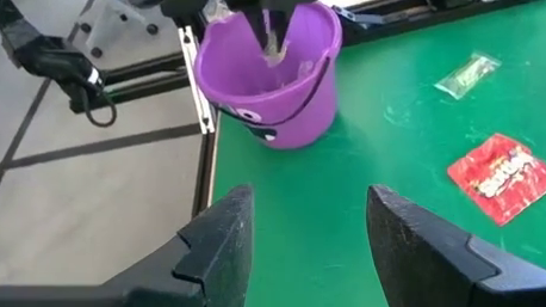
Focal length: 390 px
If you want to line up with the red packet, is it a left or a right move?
Right.
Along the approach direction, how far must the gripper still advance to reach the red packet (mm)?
253 millimeters.
